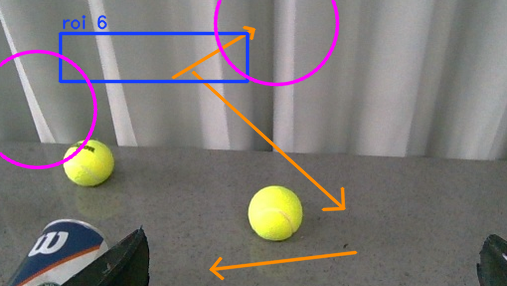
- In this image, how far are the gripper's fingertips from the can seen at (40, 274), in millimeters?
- Approximately 351 mm.
